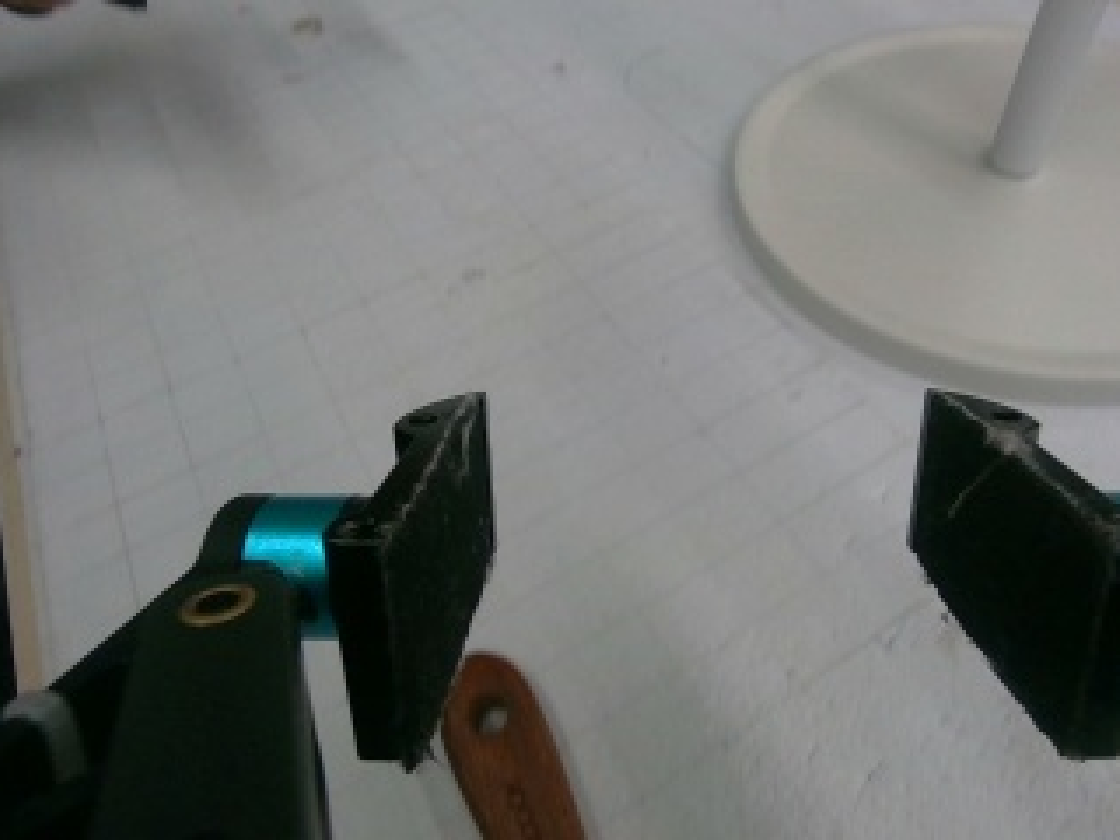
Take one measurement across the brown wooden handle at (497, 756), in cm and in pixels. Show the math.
True size ≈ 2.4 cm
Edges: (453, 771), (552, 738)
Size in pixels = √((552 - 453)² + (771 - 738)²) = 104 px
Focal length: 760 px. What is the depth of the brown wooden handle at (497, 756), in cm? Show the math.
Distance = focal length · true size / size in pixels = 760 · 2.4 / 104 = 17.5 cm
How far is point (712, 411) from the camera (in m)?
0.24
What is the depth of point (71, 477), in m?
0.24
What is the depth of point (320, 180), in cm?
32.9
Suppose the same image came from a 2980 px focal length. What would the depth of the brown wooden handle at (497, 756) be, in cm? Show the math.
Distance = focal length · true size / size in pixels = 2980 · 2.4 / 104 = 68.8 cm
